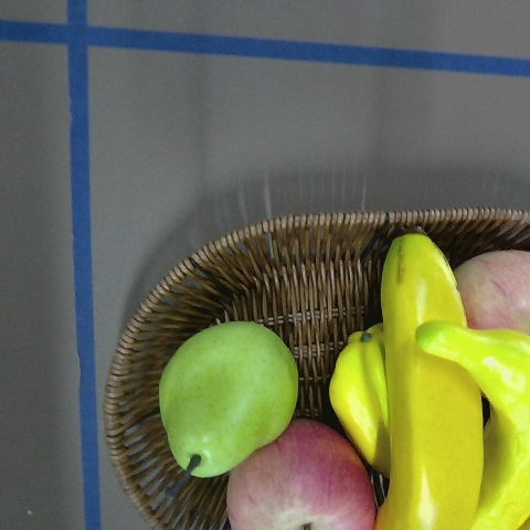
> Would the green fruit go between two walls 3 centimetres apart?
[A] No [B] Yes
A
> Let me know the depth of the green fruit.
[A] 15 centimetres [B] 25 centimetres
B
